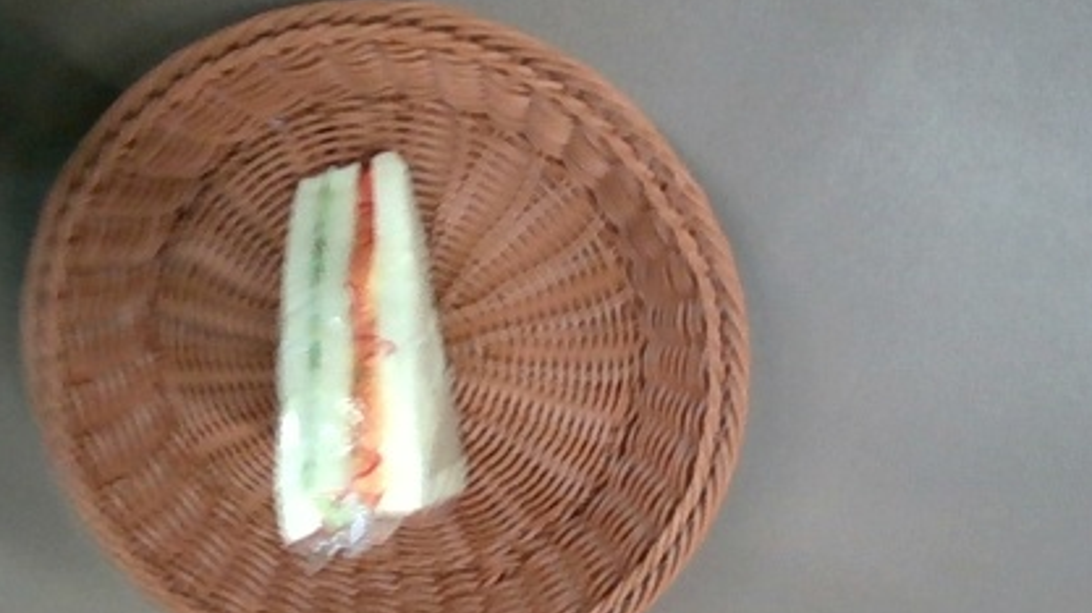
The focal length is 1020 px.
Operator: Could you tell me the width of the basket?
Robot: 28.9 cm.
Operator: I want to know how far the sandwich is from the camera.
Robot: 35.8 cm.
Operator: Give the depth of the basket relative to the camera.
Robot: 43.1 cm.
